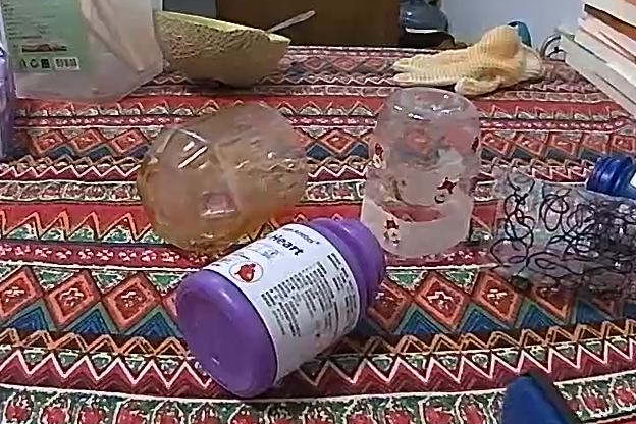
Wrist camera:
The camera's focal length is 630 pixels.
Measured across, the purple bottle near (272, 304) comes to 61 millimetres.
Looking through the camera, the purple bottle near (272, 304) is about 264 millimetres away.
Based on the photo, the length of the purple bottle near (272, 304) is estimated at 104 millimetres.
